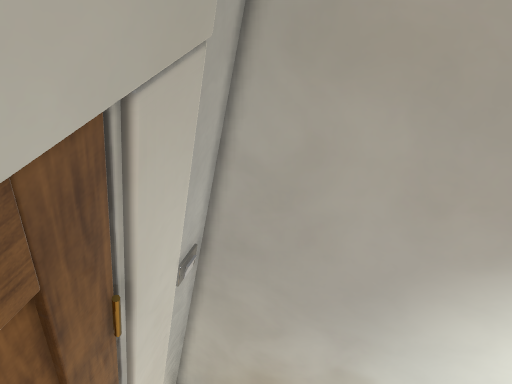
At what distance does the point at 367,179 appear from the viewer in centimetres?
81.6

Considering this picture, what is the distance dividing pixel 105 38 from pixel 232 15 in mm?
509

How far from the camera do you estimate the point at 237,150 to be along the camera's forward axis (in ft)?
2.964

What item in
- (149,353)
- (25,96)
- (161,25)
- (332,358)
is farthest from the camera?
(332,358)

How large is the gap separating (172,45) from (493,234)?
0.721m

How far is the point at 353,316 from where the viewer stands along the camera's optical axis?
1.080m

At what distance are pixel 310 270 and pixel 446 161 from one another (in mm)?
441

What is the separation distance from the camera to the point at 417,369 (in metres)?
1.105

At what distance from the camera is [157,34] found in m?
0.256

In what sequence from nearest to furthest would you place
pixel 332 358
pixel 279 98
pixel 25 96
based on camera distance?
pixel 25 96
pixel 279 98
pixel 332 358

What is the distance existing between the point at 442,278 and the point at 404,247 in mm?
106

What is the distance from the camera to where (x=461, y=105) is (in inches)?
26.14

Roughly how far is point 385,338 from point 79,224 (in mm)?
980

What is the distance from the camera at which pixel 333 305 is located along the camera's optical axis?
108.6 cm

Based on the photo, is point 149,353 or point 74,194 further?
point 149,353

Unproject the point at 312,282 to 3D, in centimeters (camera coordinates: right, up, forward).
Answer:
(14.2, -22.7, 106.5)

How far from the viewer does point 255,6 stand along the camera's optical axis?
2.300 feet

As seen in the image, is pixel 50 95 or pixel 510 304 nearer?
pixel 50 95

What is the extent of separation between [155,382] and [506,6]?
0.787 metres

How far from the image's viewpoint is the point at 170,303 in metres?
0.589

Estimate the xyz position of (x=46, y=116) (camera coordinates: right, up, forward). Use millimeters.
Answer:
(-98, 35, 197)

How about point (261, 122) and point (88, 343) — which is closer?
point (88, 343)

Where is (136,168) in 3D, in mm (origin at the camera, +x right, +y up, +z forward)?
(-88, 17, 314)
